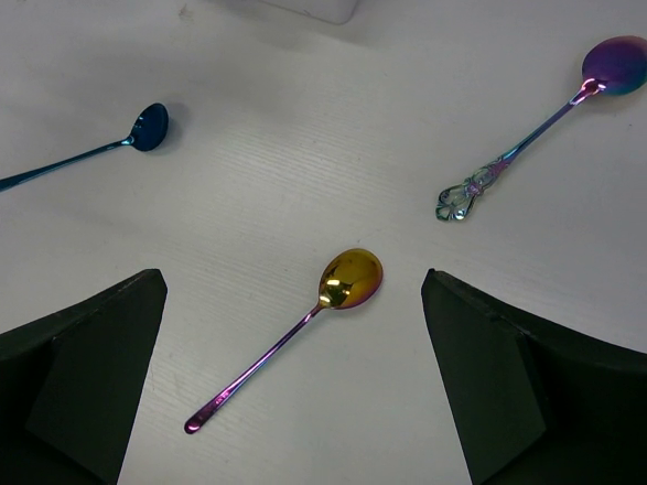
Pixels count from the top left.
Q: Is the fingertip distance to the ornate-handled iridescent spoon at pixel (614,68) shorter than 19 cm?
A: No.
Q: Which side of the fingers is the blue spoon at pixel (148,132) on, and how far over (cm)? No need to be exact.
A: Left by 13 cm.
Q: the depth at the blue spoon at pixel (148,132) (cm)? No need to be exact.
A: 38 cm.
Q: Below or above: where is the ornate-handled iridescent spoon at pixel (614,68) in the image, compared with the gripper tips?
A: Above.
